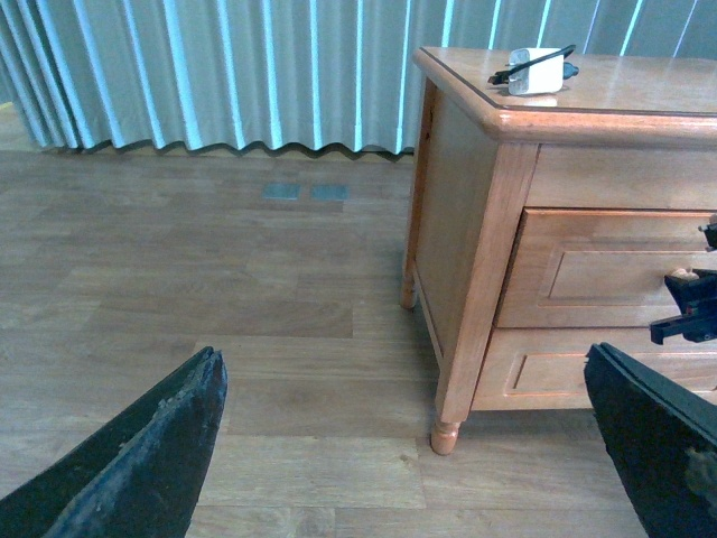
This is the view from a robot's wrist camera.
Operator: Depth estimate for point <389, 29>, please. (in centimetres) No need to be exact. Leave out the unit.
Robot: 160
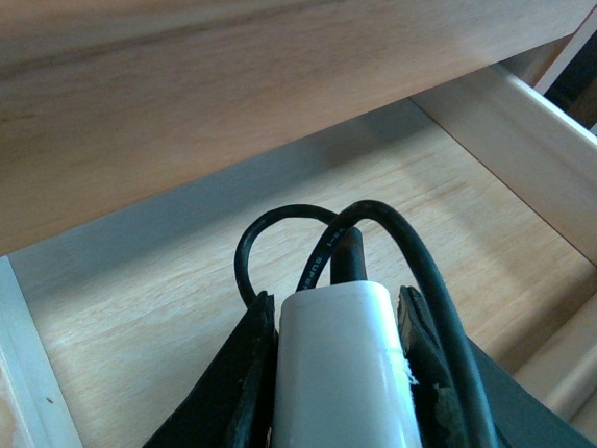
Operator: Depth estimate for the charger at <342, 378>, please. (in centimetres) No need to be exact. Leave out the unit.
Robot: 7
